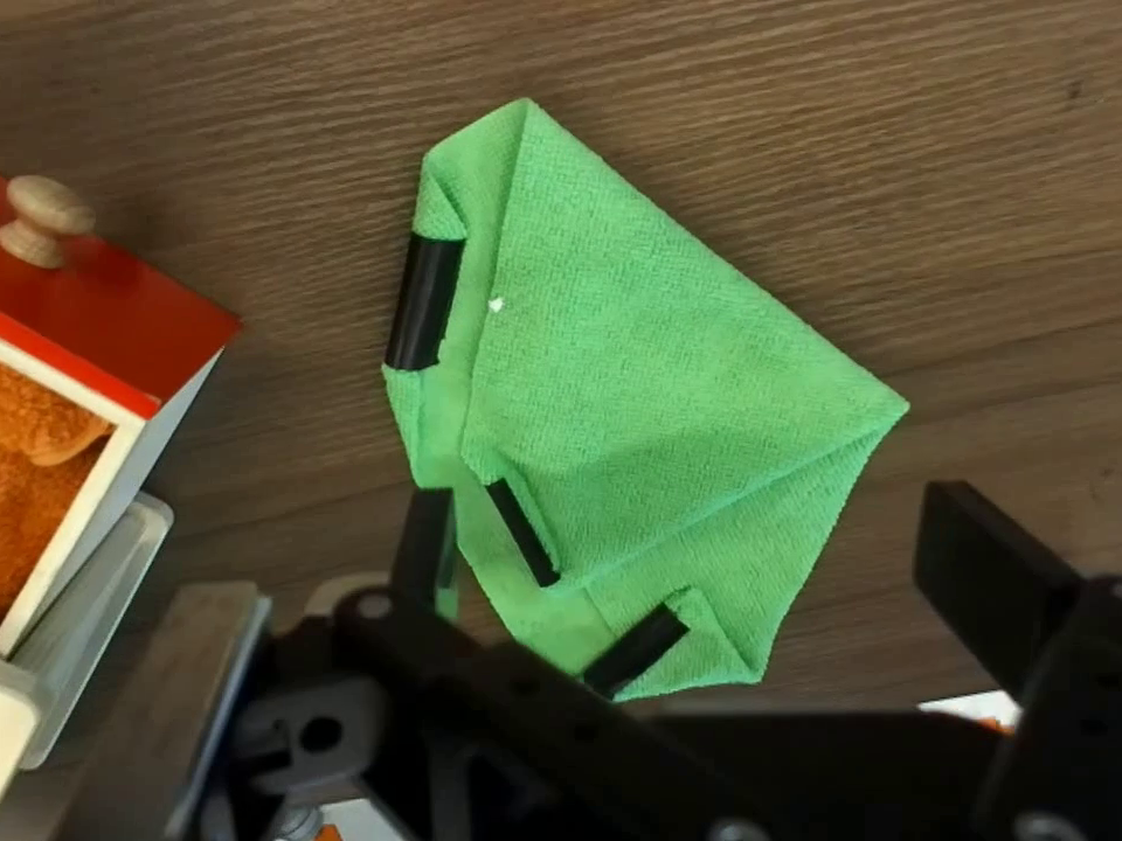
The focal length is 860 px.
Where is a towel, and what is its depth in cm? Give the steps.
Location: (652, 340)
Opposite edges: (408, 276), (798, 589)
Size in pixels = √((798 - 408)² + (589 - 276)²) = 500 px
Actual size ≈ 18.4 cm
Depth = focal length × actual size / size in pixels = 860 × 18.4 / 500 = 31.6 cm
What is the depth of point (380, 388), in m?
0.318
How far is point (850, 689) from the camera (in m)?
0.371
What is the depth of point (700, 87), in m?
0.275
